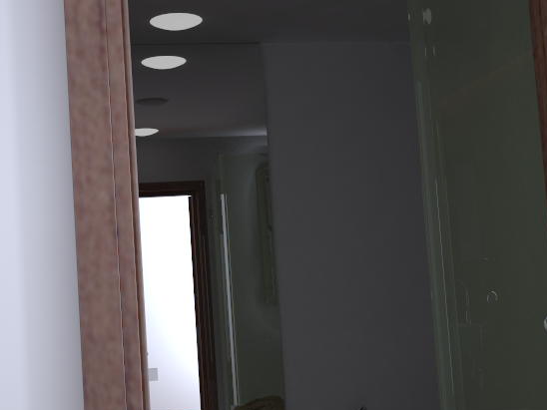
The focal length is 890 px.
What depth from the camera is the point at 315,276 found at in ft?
13.3

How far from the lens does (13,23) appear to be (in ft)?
4.23

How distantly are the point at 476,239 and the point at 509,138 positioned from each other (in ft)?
0.96

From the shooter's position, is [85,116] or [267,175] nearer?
[85,116]

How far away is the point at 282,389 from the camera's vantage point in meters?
3.96

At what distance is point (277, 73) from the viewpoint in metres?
4.12

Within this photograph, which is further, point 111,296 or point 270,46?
point 270,46

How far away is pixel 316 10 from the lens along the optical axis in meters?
3.68

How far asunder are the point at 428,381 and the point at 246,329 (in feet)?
2.96

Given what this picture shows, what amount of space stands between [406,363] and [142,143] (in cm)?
158

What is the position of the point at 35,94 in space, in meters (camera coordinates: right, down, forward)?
(-0.35, -0.16, 1.29)

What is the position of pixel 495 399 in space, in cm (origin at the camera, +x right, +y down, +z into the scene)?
(51, 44, 202)

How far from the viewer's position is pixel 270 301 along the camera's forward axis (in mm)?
3984

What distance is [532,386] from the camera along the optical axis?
184cm

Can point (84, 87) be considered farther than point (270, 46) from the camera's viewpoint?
No

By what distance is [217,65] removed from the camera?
13.3 feet

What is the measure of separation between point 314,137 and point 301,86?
9.7 inches

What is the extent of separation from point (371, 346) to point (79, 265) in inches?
118

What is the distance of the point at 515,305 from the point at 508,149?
0.34 m

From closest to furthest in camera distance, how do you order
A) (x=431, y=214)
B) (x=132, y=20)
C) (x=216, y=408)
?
1. (x=431, y=214)
2. (x=132, y=20)
3. (x=216, y=408)

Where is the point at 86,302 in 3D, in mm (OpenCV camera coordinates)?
(-259, 135, 1219)

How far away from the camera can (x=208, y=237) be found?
3.96 metres

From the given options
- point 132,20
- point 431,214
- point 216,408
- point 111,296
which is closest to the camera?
point 111,296
